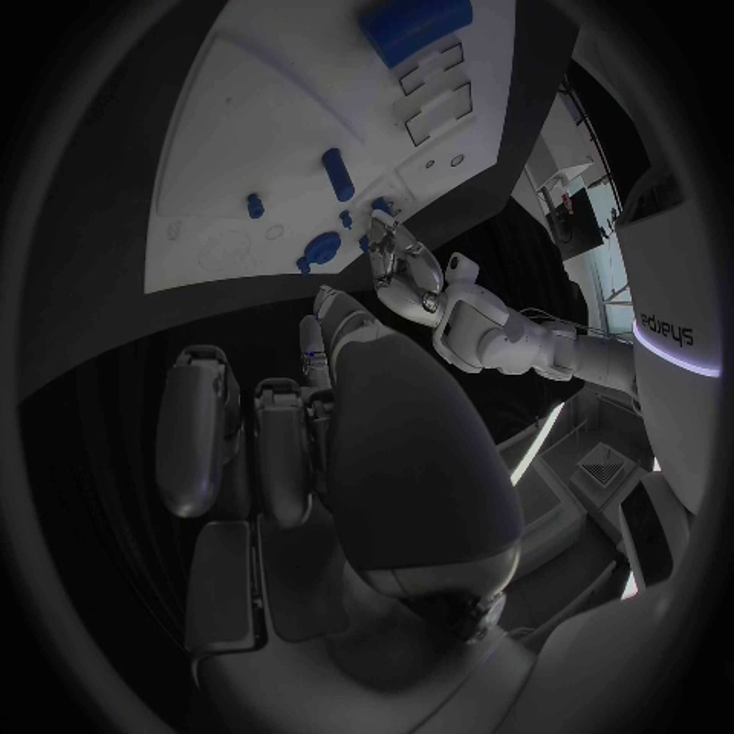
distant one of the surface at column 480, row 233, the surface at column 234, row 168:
surface at column 480, row 233
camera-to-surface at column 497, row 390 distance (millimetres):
1093
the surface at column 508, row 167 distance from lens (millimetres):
271
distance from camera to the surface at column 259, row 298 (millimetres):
369
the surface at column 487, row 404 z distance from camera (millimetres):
1110
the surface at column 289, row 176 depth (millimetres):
140
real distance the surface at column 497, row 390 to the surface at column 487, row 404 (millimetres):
97
